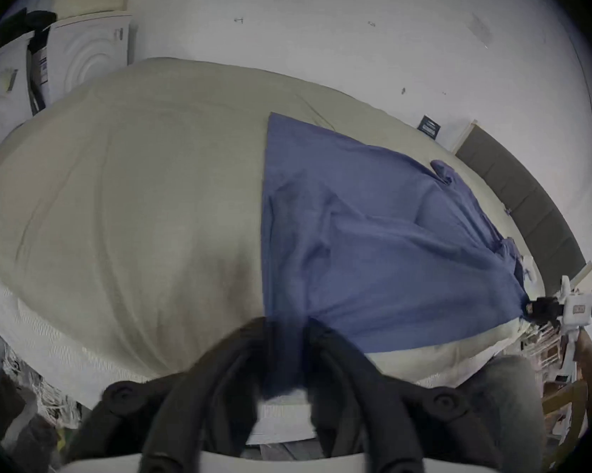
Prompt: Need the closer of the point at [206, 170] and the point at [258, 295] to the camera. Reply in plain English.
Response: For the point at [206, 170] versus the point at [258, 295], closer to the camera is the point at [258, 295].

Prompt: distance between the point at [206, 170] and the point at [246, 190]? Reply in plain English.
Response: A string stretched from the point at [206, 170] to the point at [246, 190] would measure 4.7 cm.

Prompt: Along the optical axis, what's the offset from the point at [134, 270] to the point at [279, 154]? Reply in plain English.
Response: Along the optical axis, the point at [279, 154] is offset behind the point at [134, 270] by 12.4 cm.

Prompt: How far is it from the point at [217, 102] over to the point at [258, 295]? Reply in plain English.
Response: The distance of the point at [217, 102] from the point at [258, 295] is about 34.3 cm.

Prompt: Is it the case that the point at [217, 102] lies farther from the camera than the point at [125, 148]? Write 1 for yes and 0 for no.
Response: 1

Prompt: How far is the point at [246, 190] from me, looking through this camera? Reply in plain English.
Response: The camera's distance to the point at [246, 190] comes out to 17.8 cm.

